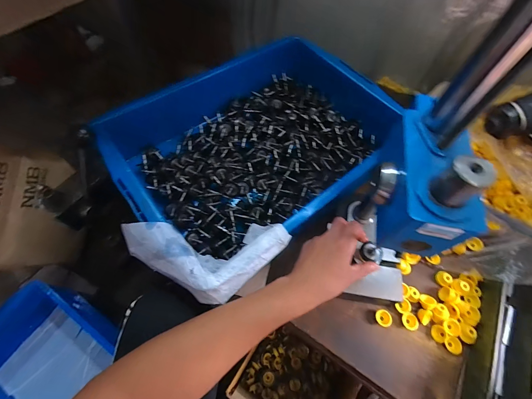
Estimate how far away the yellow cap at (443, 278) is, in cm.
47.0
